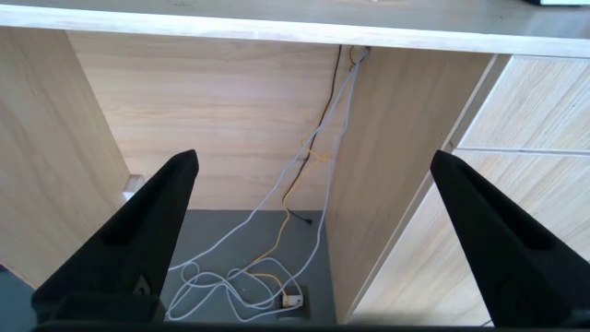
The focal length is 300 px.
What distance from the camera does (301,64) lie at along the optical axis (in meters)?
0.815

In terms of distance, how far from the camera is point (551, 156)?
0.392m

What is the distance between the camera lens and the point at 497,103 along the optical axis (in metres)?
0.332

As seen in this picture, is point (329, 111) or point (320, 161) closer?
point (329, 111)

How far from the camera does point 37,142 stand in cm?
67.5

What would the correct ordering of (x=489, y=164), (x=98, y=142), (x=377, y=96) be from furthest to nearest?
(x=98, y=142) → (x=377, y=96) → (x=489, y=164)

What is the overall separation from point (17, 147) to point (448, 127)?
79.6cm

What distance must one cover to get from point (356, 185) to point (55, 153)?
28.90 inches

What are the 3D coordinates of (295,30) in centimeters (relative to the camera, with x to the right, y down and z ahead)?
(-0.1, -12.2, 26.3)

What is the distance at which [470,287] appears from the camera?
0.707 m

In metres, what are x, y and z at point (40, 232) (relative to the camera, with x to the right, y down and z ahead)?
(-0.583, 0.133, 0.701)

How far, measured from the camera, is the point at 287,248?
1.155 meters

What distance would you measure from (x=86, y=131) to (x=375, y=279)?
32.84 inches

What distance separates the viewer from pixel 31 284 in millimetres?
702

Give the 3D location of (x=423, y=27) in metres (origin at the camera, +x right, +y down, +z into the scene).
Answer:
(0.113, -0.131, 0.276)

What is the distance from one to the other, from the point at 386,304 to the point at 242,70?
708mm

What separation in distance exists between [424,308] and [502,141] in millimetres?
580

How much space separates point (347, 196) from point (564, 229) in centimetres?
48.7

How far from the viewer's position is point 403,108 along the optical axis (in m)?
0.543

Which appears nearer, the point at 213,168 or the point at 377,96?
the point at 377,96

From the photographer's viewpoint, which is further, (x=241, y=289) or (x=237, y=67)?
(x=241, y=289)

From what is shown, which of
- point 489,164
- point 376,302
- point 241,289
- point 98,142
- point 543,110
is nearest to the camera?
point 543,110

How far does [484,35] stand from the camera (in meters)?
0.275
